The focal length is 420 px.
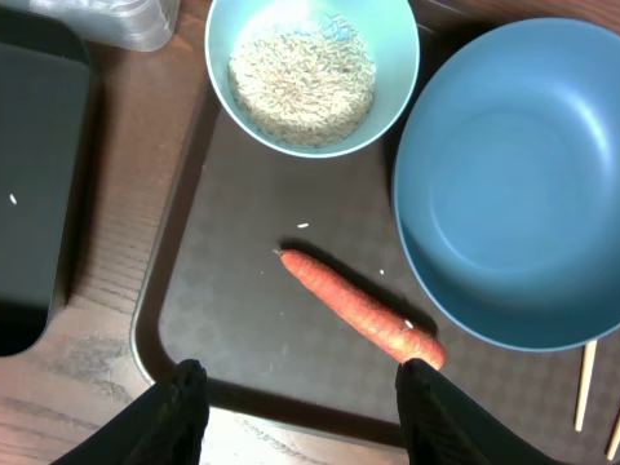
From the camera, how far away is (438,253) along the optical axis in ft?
0.962

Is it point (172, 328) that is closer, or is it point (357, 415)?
point (172, 328)

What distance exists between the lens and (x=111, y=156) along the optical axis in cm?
26.4

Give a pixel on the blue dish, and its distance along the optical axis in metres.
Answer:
[541, 181], 0.303 metres

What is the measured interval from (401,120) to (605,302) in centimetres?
18.1

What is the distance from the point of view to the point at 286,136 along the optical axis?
25.3 cm

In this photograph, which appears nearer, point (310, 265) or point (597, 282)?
point (310, 265)

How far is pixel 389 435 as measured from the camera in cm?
30.2

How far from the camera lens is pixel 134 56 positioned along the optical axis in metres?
0.262

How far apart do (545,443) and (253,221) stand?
0.913 feet

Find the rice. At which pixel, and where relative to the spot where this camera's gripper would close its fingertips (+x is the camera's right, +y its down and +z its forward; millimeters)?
(302, 84), offset (-1, -125, 164)

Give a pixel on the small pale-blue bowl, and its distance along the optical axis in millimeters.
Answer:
(402,65), 248 millimeters

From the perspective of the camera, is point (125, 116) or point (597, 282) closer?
point (125, 116)

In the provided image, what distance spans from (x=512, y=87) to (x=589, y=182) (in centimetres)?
9.1

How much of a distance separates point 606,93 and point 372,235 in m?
0.181

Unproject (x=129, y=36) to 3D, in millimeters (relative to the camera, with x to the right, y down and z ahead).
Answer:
(-103, -112, 236)

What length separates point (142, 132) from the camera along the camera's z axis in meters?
0.266

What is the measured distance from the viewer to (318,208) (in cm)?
28.3

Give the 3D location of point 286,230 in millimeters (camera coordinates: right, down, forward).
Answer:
(-16, -1, 281)

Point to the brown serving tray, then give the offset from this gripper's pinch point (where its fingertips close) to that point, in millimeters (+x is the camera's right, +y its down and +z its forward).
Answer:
(221, 339), offset (-56, 38, 185)

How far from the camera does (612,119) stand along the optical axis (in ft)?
0.946

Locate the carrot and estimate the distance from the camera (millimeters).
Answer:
[361,308], 269 millimeters
